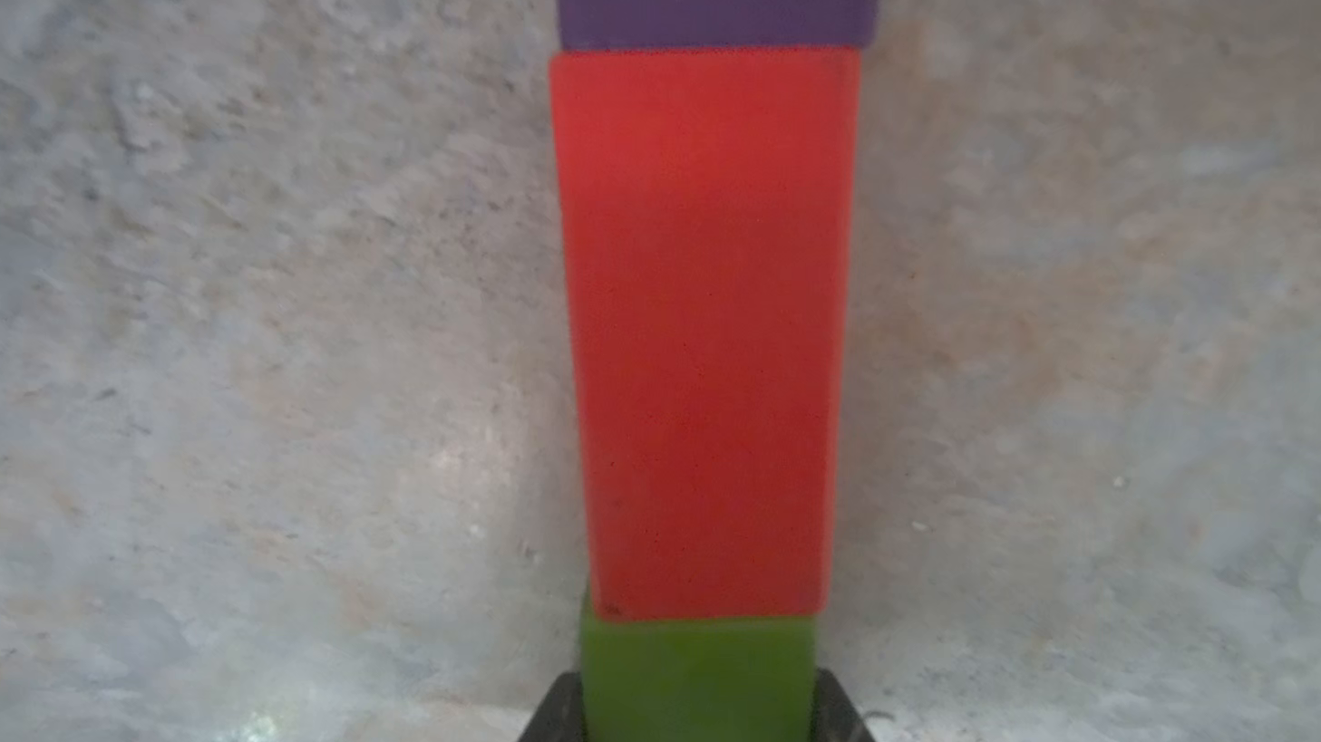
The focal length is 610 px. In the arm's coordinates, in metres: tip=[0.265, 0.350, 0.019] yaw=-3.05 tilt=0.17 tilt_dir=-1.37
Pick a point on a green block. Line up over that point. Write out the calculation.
Green block: pixel (697, 689)
Going straight down, the gripper lands at: (699, 691)
Offset right in the image: about 0.000 m
Offset up in the image: about 0.012 m
Image right, in the arm's axes = (cos(yaw), sin(yaw)) = (cos(-3.05), sin(-3.05)) = (-0.996, -0.091)
Image up, in the arm's axes = (-sin(yaw), cos(yaw)) = (0.091, -0.996)
Move = offset right * image right + offset up * image up = 0.000 * (-0.996, -0.091) + 0.012 * (0.091, -0.996) = (0.001, -0.012) m
New position = tip + move = (0.265, 0.350) + (0.001, -0.012) = (0.266, 0.338) m
Length of the move = sqrt(0.001^2 + (-0.012)^2) = 0.012 m
Lined up to begin with (within 0.02 m)? 0.012 < 0.02, so yes
